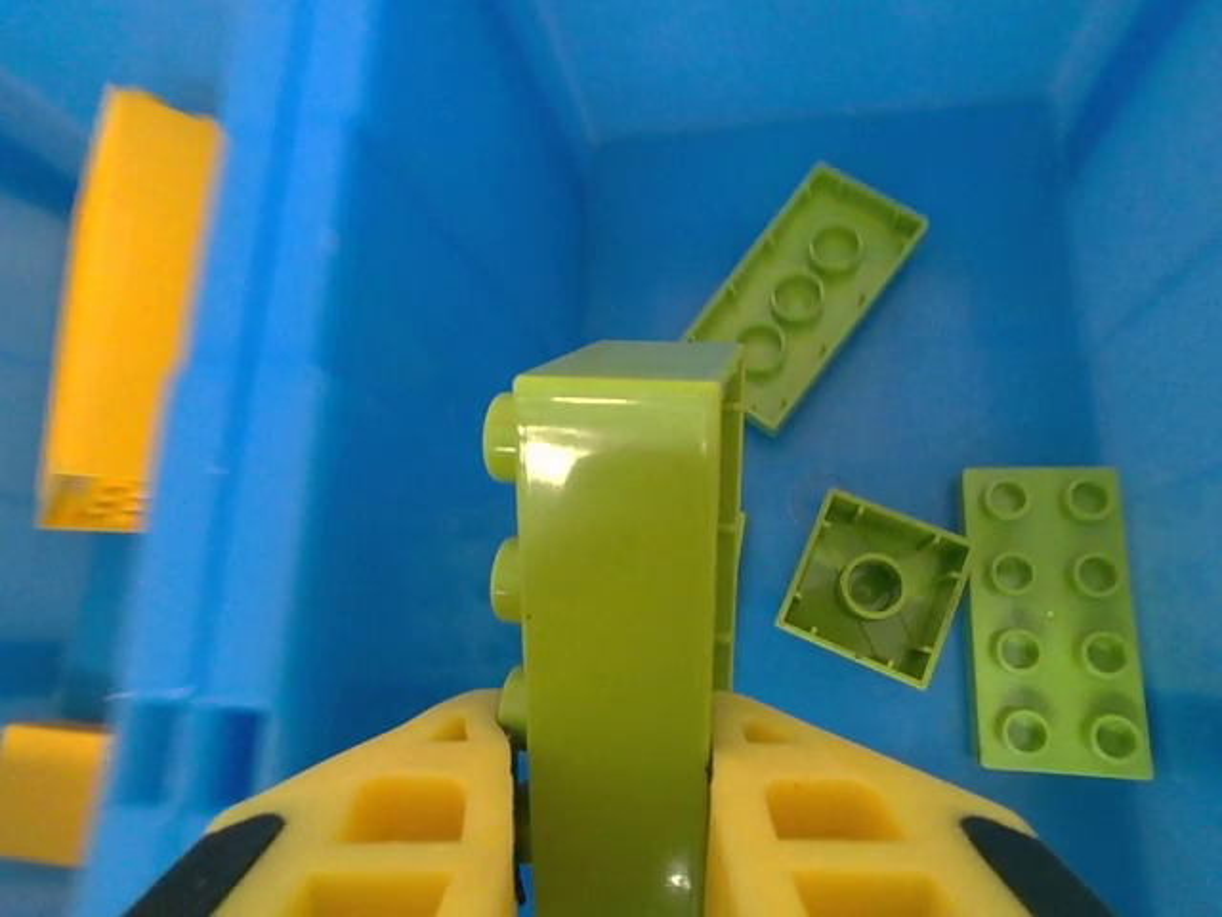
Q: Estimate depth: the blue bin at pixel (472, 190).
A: 13.7 cm
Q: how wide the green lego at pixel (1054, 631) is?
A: 3.2 cm
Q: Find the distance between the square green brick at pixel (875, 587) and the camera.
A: 16.0 cm
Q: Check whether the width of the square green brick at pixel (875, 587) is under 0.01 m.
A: no
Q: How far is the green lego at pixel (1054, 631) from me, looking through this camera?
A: 15.5 cm
